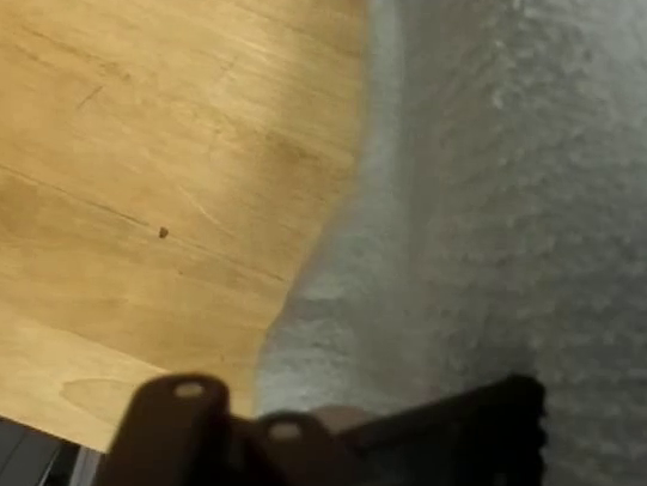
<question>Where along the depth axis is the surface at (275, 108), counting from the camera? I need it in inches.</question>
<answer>Roughly 16.7 inches</answer>
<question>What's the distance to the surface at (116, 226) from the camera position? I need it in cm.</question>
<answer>Roughly 46.0 centimeters</answer>
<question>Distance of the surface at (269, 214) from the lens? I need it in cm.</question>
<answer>Roughly 44.9 centimeters</answer>
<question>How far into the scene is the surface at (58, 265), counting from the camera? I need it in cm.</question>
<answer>Roughly 47.2 centimeters</answer>
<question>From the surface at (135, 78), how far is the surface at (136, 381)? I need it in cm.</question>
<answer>Roughly 17.4 centimeters</answer>
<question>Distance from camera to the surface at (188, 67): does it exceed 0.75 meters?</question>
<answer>No</answer>
